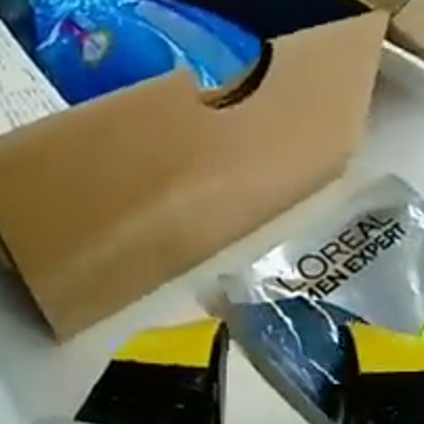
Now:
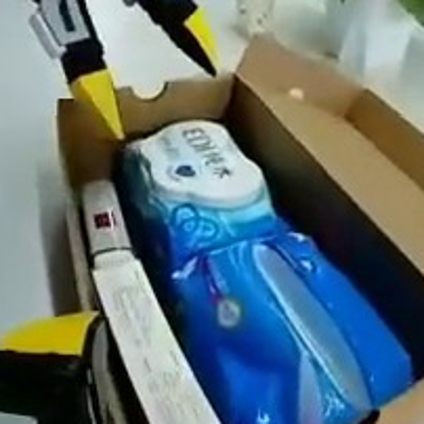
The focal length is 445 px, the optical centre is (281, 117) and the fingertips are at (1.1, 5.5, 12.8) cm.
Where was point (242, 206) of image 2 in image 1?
out of view
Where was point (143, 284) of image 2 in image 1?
[5, 35]
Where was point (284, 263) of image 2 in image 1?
[154, 4]
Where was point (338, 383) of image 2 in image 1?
[217, 70]
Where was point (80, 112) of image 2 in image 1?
out of view
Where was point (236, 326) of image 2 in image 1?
[103, 57]
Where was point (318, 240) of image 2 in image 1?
[188, 0]
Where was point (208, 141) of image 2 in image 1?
out of view
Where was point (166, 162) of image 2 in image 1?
out of view
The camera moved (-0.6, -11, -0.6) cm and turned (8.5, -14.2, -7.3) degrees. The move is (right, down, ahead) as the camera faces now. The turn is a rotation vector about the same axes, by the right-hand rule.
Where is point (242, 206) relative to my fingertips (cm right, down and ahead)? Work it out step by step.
In image 1: out of view, so can't triangulate
Estimated depth ≈ 27.9 cm
Right of the camera = (x − centre x) × depth / focal length = (242 − 281) × 27.9 / 445 = -2.4 cm
Down from the camera = (y − centre y) × depth / focal length = (206 − 117) × 27.9 / 445 = 5.6 cm
Offset = (right, down, depth) − fingertips = (-2.4, 5.6, 27.9) − (1.1, 5.5, 12.8) = (-3.5, 0.1, 15.1) cm
Is that point where the fingertips would close? no
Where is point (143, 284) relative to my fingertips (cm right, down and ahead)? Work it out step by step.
In image 1: (5, 35)
Lens distortion: too large to triangulate
Estimated depth ≈ 20.8 cm
Right of the camera ≈ -7.1 cm
Down from the camera ≈ 8.5 cm
Offset = (right, down, depth) − fingertips = (-7.1, 8.5, 20.8) − (1.1, 5.5, 12.8) = (-8.2, 3.0, 8.0) cm
Is that point where the fingertips would close? no
